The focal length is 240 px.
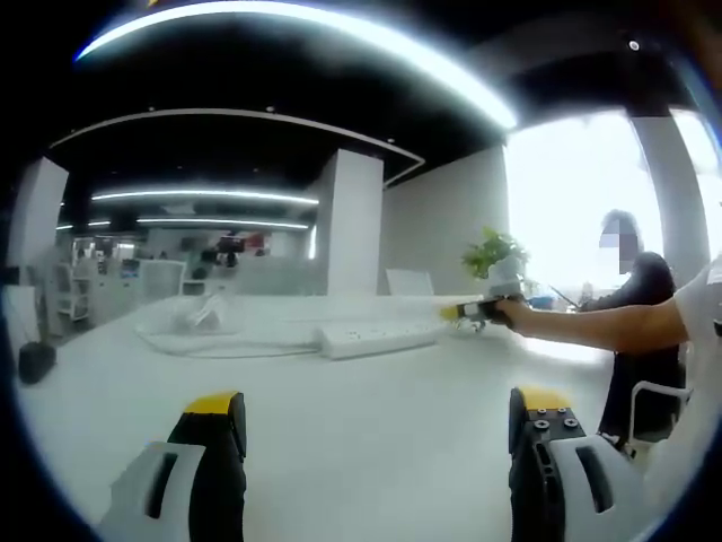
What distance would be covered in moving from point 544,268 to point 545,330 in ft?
6.313

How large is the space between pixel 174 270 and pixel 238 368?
1.727 m

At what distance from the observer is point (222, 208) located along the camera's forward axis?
3.704 metres

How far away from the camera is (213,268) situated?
3448 mm

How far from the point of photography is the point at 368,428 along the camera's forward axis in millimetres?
160

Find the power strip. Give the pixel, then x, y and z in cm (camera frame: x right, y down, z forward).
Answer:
(375,333), at (0.7, 8.8, 36.6)

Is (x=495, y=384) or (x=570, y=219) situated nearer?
(x=495, y=384)

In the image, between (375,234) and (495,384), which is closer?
(495,384)

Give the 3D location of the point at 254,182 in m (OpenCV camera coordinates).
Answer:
(-2.105, -1.711, 3.711)

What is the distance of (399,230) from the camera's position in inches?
134.31

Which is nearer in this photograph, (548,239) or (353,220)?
(548,239)

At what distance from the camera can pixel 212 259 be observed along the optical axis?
347.4cm

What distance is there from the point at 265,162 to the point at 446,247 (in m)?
3.077

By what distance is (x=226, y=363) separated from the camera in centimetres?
25.2

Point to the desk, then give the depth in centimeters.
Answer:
(350, 439), 14.4 centimeters

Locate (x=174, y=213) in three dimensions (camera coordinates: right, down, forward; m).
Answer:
(-3.638, -1.169, 3.189)

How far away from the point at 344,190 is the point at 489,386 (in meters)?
3.139

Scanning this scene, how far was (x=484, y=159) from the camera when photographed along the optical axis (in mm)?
2250

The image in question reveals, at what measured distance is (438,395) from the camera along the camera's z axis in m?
0.215
